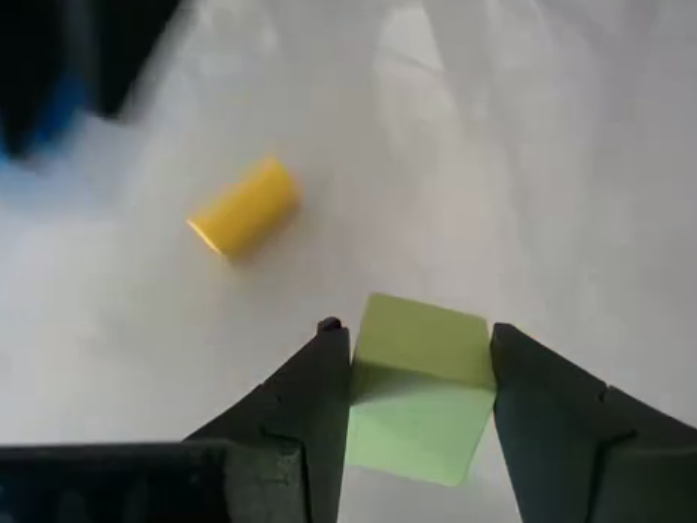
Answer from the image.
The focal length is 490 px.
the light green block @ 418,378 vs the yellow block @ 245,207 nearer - The light green block
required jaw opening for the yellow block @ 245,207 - 3.6 centimetres
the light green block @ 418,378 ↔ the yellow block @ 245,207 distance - 23.0 centimetres
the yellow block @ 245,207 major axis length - 6.7 centimetres
